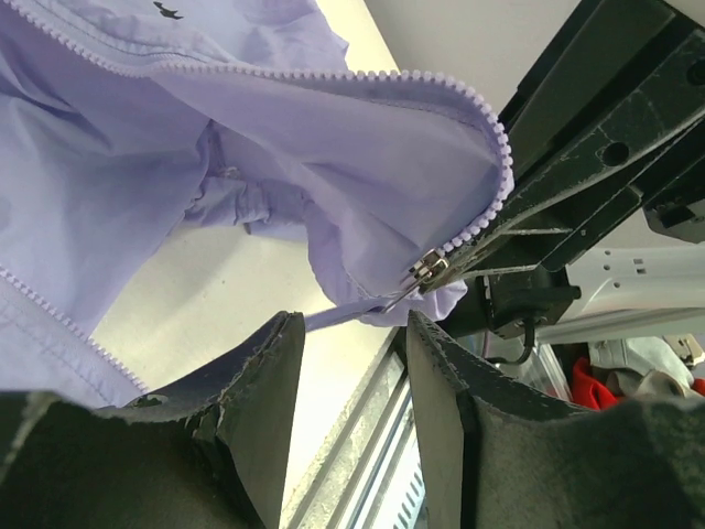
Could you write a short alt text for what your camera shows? Robot grippers work near the zipper of a light purple garment spread on a pale surface.
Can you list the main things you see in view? A lavender garment with a zipper, dark gripper fingers, black mechanical parts, metal framing and some red and pale fabric
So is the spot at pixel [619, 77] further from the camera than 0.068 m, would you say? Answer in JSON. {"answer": true}
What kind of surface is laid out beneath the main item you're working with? It's a plain, pale cream or white flat surface.
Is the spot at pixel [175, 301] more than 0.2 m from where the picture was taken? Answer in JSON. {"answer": true}
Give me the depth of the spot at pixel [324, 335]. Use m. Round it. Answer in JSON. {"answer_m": 0.35}
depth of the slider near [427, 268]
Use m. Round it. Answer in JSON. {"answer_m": 0.15}
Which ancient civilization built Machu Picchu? Machu Picchu was built by the Inca in the 15th century.
